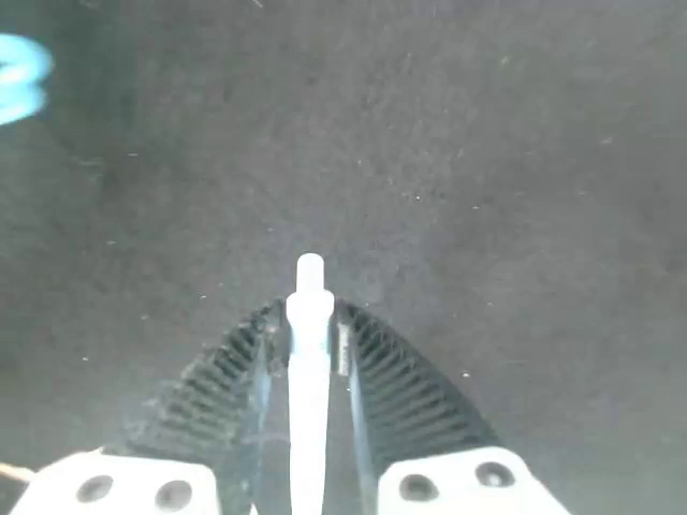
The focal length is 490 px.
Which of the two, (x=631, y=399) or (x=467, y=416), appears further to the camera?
(x=631, y=399)

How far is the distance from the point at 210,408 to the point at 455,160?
144 millimetres

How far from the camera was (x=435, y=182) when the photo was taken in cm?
20.1

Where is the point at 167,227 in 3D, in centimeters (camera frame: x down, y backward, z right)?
(-1.1, -21.4, -7.4)

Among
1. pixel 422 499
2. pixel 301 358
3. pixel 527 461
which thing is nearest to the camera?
pixel 422 499

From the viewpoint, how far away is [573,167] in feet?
0.645

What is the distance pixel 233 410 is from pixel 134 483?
0.021 m

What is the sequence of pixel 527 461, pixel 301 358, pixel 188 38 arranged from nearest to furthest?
pixel 301 358 → pixel 188 38 → pixel 527 461

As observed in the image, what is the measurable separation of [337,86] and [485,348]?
139mm

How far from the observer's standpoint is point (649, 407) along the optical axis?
0.245 metres

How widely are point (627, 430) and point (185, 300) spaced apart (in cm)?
23.2

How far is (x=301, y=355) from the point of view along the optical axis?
5.12 inches

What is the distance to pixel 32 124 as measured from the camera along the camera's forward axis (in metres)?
0.197

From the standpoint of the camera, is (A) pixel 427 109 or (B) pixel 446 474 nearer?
(B) pixel 446 474

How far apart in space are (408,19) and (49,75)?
0.453 feet

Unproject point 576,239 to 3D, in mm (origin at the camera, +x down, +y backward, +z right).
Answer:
(-6, -210, 103)

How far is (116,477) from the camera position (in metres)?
0.075

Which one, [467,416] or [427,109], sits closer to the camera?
[467,416]

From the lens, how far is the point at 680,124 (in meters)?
0.188

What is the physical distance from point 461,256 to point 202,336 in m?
0.128

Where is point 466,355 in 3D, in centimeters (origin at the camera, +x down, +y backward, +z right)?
(5.0, -23.6, 6.2)

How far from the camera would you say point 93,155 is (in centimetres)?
20.1

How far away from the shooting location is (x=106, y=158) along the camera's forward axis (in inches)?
7.94
